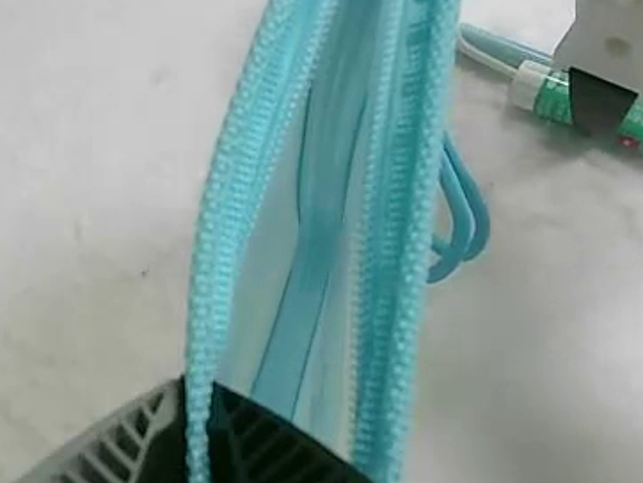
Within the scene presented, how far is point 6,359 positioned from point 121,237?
6.5 cm

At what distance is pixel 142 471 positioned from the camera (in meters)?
0.101

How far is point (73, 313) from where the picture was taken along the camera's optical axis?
30.4 centimetres

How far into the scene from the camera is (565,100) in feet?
1.039

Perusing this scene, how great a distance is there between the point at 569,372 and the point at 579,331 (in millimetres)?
15

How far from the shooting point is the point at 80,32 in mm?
333

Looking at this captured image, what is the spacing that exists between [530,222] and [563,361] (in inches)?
2.00

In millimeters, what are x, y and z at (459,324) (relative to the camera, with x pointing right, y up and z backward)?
(48, -29, -298)

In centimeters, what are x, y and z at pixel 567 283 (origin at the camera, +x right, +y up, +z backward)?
(8.6, -1.5, -30.0)

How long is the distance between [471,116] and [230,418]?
22.8 cm

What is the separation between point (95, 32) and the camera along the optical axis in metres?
0.333

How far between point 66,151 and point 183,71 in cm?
5.8

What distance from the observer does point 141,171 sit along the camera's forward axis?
318 mm

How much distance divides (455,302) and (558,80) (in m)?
0.094

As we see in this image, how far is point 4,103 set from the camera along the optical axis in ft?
1.071

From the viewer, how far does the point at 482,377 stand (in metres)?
0.291

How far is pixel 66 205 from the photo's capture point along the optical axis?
0.315 meters

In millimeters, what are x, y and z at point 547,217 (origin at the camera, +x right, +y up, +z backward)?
(81, 9, -308)
